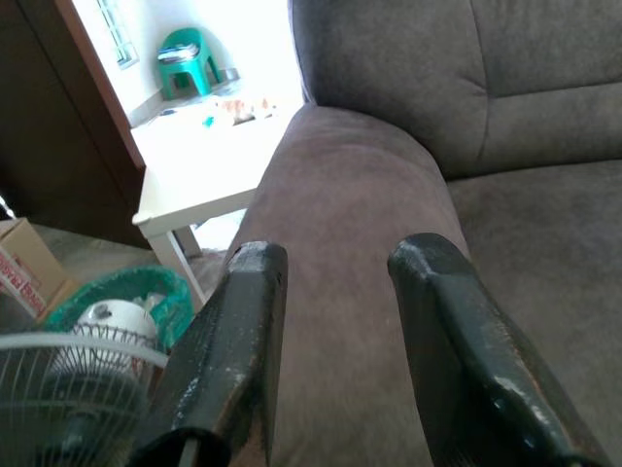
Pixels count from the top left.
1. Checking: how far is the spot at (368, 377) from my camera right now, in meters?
Approximately 0.267 m
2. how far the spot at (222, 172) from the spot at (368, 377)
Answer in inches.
Approximately 33.5 in
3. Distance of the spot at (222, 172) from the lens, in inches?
Approximately 40.6 in
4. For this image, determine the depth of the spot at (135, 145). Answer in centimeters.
Approximately 113.4 cm
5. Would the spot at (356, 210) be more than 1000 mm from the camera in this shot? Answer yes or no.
No
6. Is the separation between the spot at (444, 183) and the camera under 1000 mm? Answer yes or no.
Yes
